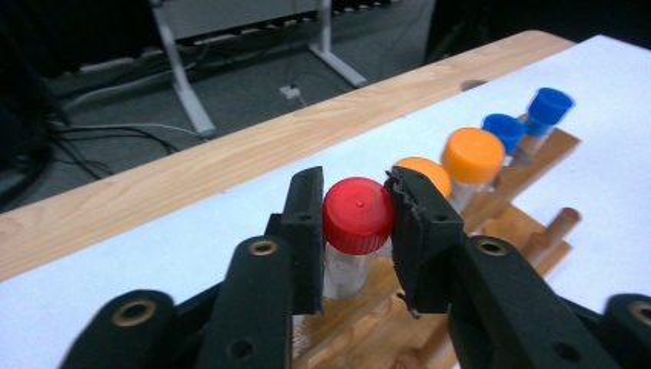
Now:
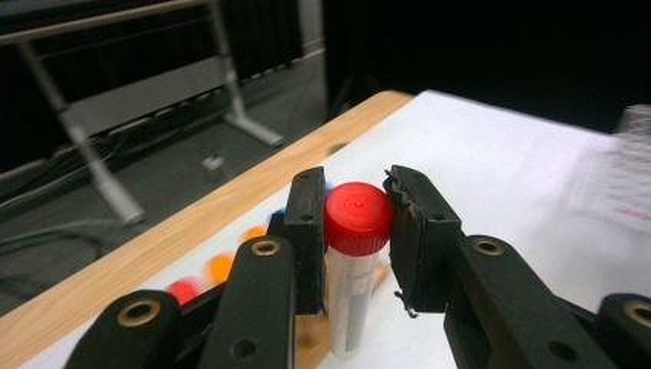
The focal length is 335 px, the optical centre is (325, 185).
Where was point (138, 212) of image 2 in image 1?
[210, 127]
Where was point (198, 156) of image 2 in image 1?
[277, 82]
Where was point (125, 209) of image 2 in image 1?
[198, 121]
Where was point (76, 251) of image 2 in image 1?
[150, 150]
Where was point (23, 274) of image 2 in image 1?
[103, 161]
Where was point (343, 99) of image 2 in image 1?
[445, 48]
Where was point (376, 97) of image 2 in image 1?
[524, 35]
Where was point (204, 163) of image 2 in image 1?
[281, 91]
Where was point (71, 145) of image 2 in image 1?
[159, 47]
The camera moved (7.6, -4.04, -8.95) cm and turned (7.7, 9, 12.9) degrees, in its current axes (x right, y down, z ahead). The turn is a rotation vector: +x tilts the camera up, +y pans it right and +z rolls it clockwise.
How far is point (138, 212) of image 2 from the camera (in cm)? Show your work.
Match in image 1: (210, 127)
Lens distortion: small
Without the rotation = (210, 127) rotated by (-7.7, -9, -12.9) degrees = (143, 205)
Disparity in y = 205 - 212 = -7 px, too small to triangulate
Estimated depth: about 134.2 cm
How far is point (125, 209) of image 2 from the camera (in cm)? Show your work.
Match in image 1: (198, 121)
Lens distortion: small
Without the rotation = (198, 121) rotated by (-7.7, -9, -12.9) degrees = (129, 201)
Disparity in y = 201 - 209 = -8 px, too small to triangulate
Estimated depth: about 135.8 cm
